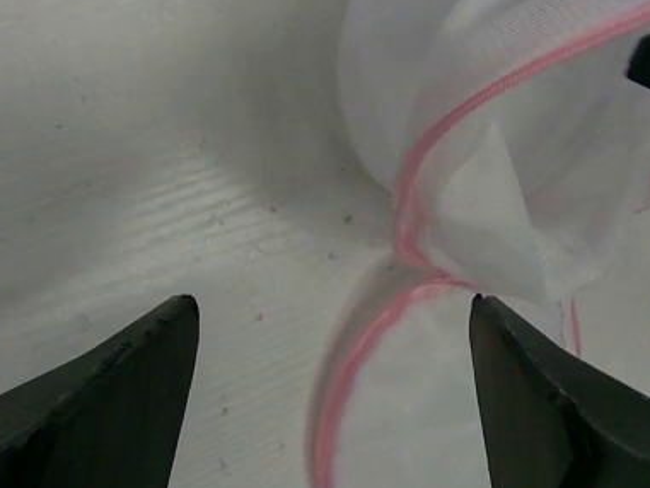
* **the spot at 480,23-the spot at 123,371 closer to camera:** the spot at 123,371
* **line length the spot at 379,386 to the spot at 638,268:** 19 centimetres
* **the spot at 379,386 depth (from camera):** 29 centimetres
